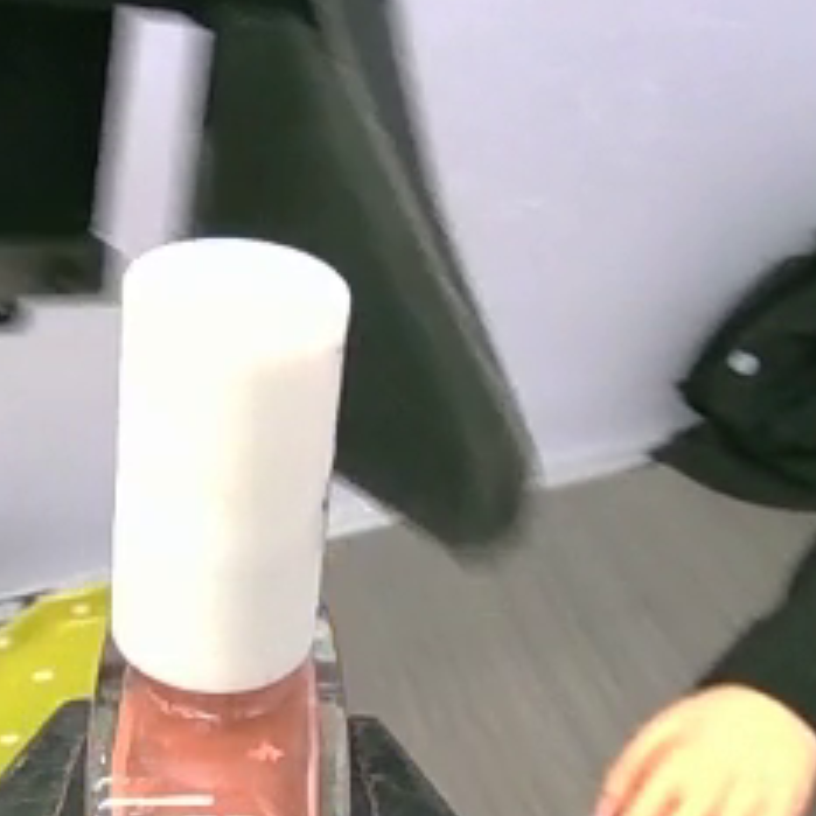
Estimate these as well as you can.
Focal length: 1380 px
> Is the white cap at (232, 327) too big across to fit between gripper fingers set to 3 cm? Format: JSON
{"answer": false}
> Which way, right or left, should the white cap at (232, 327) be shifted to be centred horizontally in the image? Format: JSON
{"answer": "right"}
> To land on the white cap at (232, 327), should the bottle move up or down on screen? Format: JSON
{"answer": "up"}
